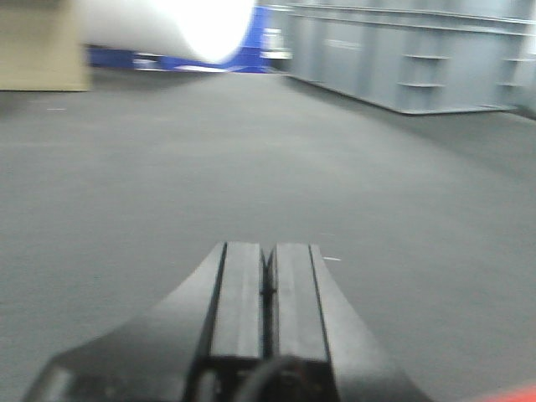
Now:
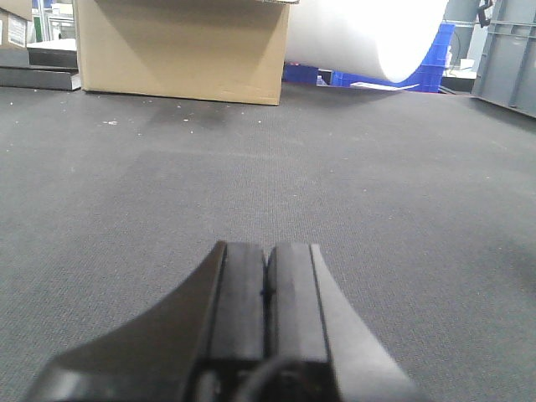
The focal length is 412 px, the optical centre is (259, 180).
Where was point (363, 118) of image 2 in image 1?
[176, 100]
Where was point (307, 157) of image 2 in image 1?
[101, 141]
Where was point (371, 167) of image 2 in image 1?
[166, 146]
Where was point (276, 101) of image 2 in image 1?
[84, 87]
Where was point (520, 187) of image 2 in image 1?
[297, 151]
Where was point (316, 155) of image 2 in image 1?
[112, 139]
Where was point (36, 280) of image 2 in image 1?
out of view
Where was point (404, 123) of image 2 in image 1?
[214, 102]
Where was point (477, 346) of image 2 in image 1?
hidden
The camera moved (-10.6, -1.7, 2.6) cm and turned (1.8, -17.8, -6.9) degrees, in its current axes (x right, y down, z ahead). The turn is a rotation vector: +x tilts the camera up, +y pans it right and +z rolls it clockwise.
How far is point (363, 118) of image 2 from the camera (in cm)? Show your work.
Match in image 1: (176, 100)
Lens distortion: small
Without the rotation = (176, 100) rotated by (-1.8, 17.8, 6.9) degrees = (314, 113)
Shift in x = 314 − 363 = -49 px
Pixels from centre = 314 − 259 = 55 px
Depth = (focal length × move right − pixels from centre × move ahead) / shift = (412 × (-10.6) − 55 × 2.6) / (-49) = (-4367.2 − 143) / (-49) = -4510.2 / (-49) = 92.0 cm
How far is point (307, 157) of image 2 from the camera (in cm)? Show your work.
Match in image 1: (101, 141)
Lens distortion: small
Without the rotation = (101, 141) rotated by (-1.8, 17.8, 6.9) degrees = (241, 146)
Shift in x = 241 − 307 = -66 px
Pixels from centre = 241 − 259 = -18 px
Depth = (focal length × move right − pixels from centre × move ahead) / shift = (412 × (-10.6) − (-18) × 2.6) / (-66) = (-4367.2 − (-46.8)) / (-66) = -4320.4 / (-66) = 65.5 cm
